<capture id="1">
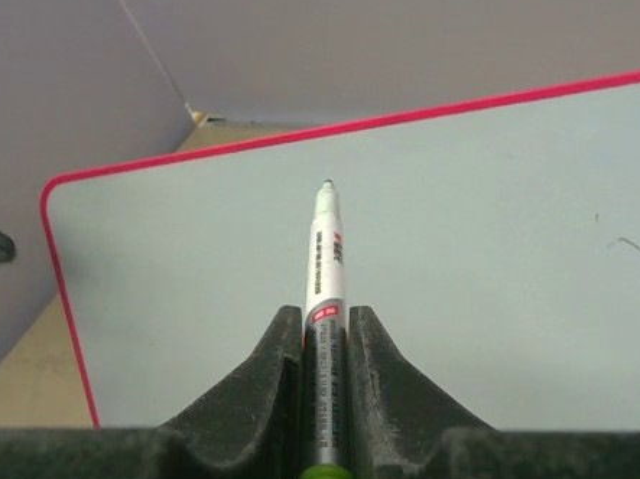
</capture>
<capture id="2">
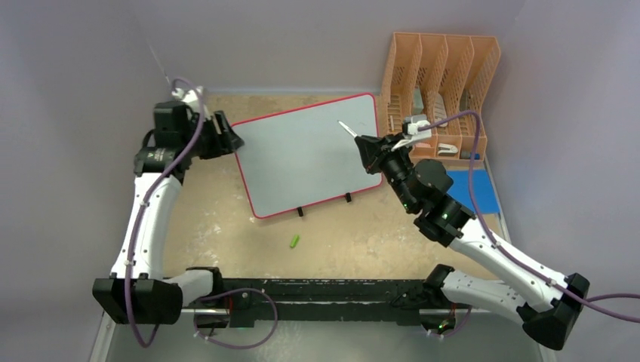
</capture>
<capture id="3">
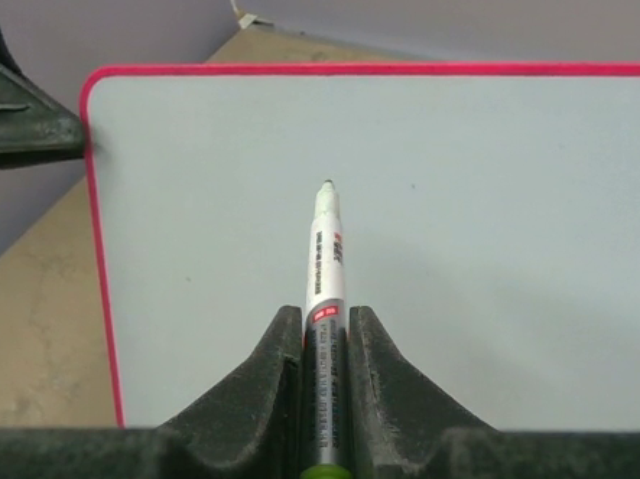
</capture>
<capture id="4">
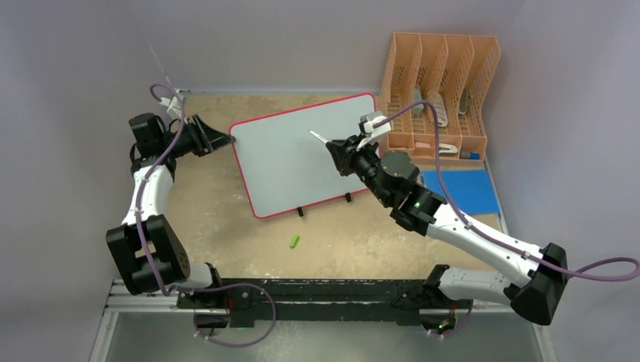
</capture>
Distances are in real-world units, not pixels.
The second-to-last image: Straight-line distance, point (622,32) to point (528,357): 409 mm.
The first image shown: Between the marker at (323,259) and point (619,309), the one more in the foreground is the marker at (323,259).
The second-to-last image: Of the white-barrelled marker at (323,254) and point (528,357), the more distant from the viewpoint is point (528,357).
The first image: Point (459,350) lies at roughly 357 mm from the camera.
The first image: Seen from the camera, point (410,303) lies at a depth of 362 mm.
